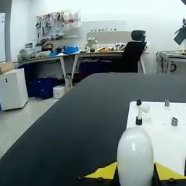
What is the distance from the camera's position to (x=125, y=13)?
2735mm

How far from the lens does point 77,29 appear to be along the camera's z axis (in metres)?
3.06

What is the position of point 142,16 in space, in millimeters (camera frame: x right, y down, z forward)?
(883, -1552, 2655)

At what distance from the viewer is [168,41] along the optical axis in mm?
2633

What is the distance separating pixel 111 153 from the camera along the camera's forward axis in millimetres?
192

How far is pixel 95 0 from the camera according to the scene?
281.7cm

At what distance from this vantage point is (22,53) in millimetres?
2903

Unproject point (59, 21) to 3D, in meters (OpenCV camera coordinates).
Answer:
(-0.828, -1.546, 3.100)

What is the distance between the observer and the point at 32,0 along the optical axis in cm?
317.3

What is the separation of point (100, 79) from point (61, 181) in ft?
1.52

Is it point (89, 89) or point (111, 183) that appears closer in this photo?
point (111, 183)

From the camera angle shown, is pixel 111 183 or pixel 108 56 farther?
pixel 108 56

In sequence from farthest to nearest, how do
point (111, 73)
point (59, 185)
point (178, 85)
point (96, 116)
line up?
point (111, 73)
point (178, 85)
point (96, 116)
point (59, 185)

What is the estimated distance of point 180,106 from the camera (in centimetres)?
28.9

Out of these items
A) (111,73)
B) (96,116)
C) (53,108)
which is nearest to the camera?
(96,116)

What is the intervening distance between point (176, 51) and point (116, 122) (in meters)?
2.66

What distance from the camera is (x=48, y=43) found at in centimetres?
329.0

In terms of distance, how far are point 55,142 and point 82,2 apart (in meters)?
3.34

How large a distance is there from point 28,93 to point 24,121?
1.08 m

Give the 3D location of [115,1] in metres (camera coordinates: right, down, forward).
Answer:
(0.321, -1.887, 2.717)

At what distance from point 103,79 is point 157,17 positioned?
2.72 meters

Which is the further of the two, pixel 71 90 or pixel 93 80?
pixel 93 80

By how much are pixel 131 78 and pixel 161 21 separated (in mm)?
2672
